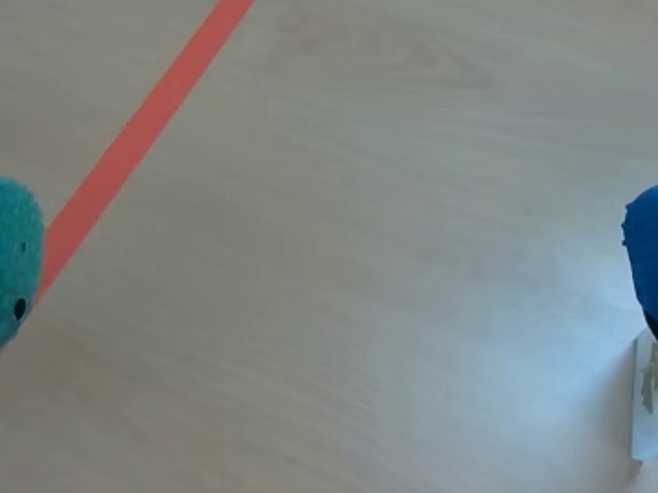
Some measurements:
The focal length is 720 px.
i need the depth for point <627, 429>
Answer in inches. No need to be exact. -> 12 in
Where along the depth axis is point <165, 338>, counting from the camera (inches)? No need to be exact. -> 13 in
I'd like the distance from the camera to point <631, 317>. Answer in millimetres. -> 330 mm
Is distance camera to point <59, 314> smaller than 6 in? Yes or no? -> no
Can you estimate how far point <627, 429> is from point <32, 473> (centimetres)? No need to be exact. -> 25 cm
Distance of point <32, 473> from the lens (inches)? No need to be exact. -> 13 in
